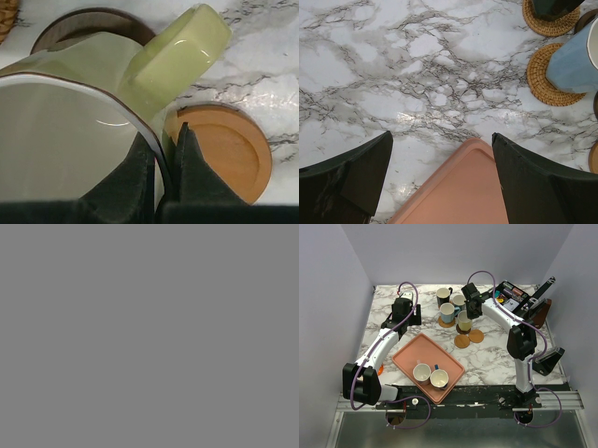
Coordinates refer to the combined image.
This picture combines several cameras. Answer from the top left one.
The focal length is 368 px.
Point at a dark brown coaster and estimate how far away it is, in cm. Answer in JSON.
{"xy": [85, 26], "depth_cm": 21.5}
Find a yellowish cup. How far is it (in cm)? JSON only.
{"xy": [43, 134], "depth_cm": 17.2}
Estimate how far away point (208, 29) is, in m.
0.118
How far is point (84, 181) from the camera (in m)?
0.178
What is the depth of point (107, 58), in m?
0.143
